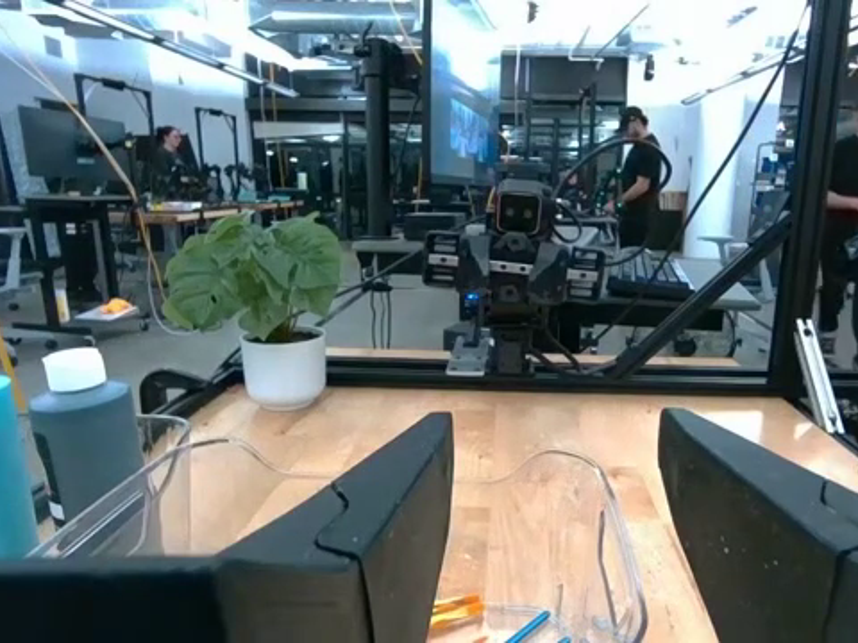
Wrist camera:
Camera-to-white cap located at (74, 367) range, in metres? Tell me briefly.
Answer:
Maybe 0.323 metres.
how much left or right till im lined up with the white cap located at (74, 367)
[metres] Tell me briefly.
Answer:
About 0.250 metres left, I think.
